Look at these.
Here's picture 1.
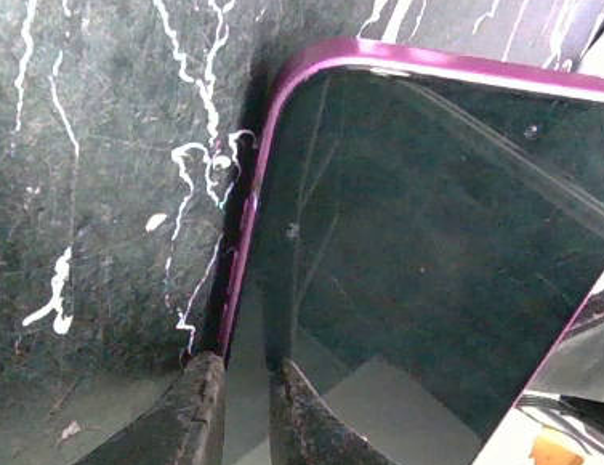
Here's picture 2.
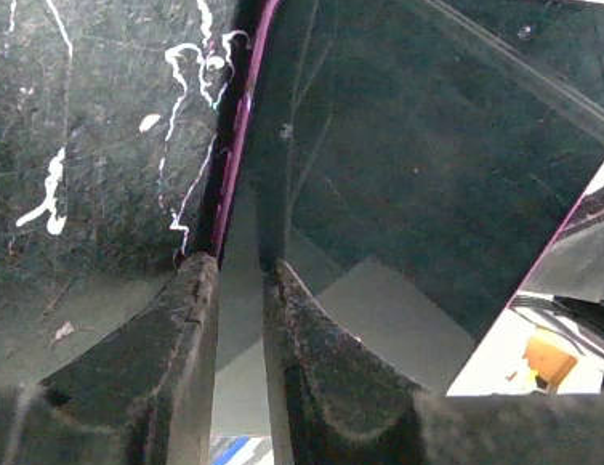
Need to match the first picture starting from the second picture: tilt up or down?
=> up
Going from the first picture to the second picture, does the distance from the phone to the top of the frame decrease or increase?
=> decrease
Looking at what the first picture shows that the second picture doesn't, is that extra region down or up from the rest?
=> up
